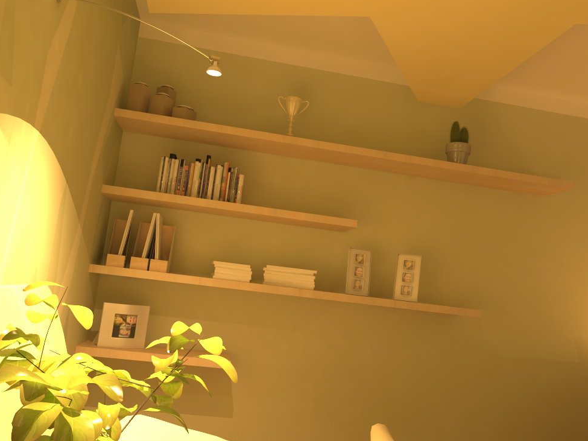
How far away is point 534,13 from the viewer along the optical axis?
6.92ft

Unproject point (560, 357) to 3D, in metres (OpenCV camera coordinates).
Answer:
(1.65, 0.85, 3.31)

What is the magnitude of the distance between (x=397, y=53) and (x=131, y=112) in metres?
1.37

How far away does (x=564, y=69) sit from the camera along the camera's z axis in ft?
10.1

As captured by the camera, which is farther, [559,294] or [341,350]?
[559,294]

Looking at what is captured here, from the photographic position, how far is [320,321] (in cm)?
309

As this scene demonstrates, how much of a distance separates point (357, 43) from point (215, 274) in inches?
60.6

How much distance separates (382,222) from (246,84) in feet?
3.77

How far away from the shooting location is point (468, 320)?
3237 millimetres

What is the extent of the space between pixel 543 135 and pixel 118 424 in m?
3.38

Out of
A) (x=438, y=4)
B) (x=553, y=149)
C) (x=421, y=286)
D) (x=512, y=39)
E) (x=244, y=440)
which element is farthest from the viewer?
(x=553, y=149)

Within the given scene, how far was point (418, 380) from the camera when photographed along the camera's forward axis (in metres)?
3.15

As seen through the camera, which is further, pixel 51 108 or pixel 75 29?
pixel 75 29

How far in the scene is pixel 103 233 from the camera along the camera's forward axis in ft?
9.42

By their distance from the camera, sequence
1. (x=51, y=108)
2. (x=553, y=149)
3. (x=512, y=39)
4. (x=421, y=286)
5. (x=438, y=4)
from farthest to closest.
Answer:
(x=553, y=149), (x=421, y=286), (x=512, y=39), (x=438, y=4), (x=51, y=108)

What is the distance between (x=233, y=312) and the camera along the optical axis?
3018 mm

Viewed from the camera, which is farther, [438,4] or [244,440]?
[244,440]

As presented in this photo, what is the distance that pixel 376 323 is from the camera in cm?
314

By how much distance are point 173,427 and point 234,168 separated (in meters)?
1.63

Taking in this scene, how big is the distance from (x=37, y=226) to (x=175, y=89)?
1.54 m

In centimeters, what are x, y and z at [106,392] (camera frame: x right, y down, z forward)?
(-21, 19, 60)

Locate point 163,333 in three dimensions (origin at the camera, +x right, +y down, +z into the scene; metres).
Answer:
(-0.72, 0.62, 2.95)

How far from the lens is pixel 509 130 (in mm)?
3416
